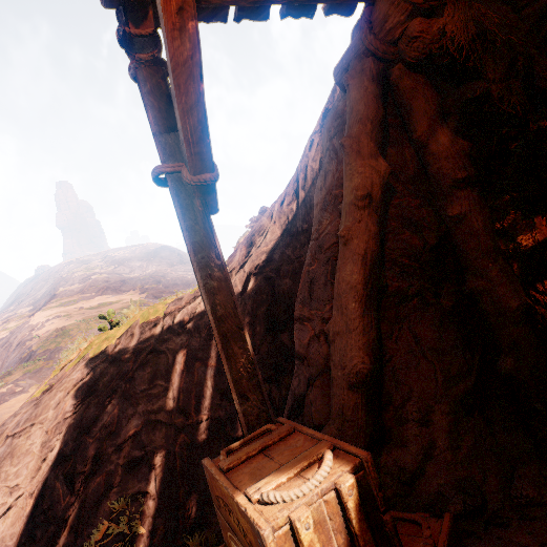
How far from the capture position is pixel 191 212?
264 centimetres

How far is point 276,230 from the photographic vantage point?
20.1 feet

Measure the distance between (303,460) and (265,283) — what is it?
350cm

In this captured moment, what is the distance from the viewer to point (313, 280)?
11.6 feet

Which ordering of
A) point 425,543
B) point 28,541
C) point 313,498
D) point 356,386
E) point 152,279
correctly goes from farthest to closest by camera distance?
point 152,279 → point 28,541 → point 356,386 → point 425,543 → point 313,498

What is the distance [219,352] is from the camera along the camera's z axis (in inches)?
106

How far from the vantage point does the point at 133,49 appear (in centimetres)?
246

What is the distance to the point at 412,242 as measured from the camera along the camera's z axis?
3.32 meters

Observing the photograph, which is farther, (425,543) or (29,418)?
(29,418)

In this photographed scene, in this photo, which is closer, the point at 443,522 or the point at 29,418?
the point at 443,522

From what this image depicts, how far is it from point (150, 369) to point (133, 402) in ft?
1.58

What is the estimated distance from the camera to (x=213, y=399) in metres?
4.29

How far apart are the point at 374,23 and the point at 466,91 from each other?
1336 millimetres

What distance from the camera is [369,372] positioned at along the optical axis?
262cm

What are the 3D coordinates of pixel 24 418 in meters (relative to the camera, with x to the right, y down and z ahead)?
(-3.40, 1.96, 4.78)

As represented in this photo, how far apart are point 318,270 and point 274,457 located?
182cm

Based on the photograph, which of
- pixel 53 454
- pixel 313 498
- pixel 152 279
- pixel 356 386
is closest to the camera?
pixel 313 498

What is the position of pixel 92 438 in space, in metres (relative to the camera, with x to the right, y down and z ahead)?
(-2.14, 1.95, 4.17)

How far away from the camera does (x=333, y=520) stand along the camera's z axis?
5.63 feet

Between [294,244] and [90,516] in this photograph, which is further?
[294,244]

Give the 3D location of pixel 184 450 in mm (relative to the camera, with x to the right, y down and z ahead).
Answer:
(-981, 1946, 3871)

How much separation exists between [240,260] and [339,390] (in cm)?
375

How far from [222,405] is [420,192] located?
3364mm
